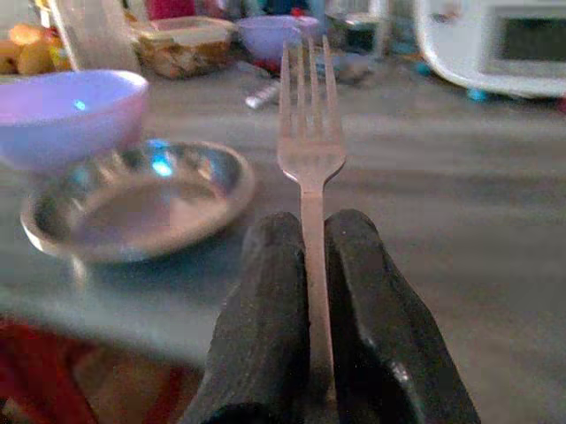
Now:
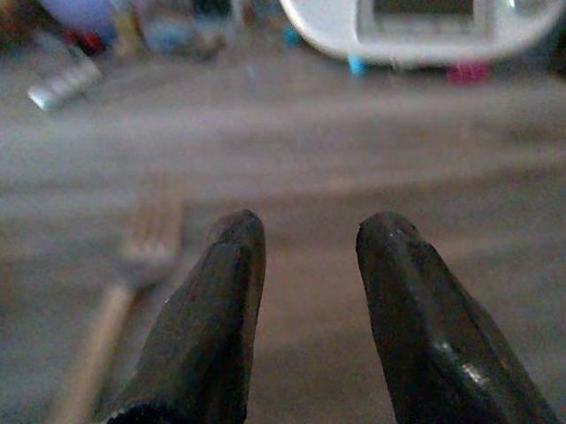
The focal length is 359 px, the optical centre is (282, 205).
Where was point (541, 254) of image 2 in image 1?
out of view
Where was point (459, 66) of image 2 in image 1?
out of view
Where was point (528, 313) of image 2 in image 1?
out of view
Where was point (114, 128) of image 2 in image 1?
hidden
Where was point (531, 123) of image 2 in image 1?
out of view
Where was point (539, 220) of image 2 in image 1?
out of view
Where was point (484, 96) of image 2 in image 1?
out of view
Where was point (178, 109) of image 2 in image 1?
hidden
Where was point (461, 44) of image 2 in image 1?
out of view
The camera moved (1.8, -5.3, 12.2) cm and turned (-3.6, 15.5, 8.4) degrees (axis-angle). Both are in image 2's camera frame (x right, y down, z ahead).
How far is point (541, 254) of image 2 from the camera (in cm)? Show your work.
Same point in image 1: out of view, so can't triangulate
Depth ≈ 16.0 cm
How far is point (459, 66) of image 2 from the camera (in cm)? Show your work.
Same point in image 1: out of view, so can't triangulate
Depth ≈ 32.7 cm
